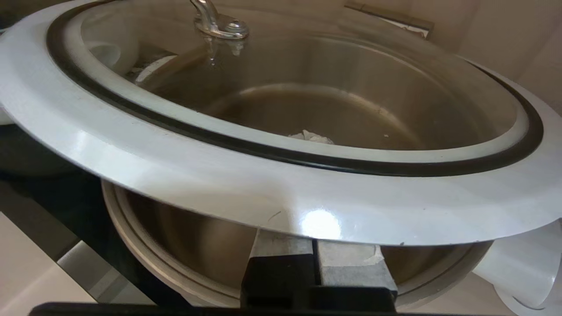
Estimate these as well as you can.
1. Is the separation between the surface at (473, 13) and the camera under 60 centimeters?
Yes
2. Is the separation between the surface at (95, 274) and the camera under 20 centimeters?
No
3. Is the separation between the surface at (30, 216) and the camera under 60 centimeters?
Yes
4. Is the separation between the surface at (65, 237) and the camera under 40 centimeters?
Yes
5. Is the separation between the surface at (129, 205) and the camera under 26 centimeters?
Yes
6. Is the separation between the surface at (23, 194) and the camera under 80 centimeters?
Yes
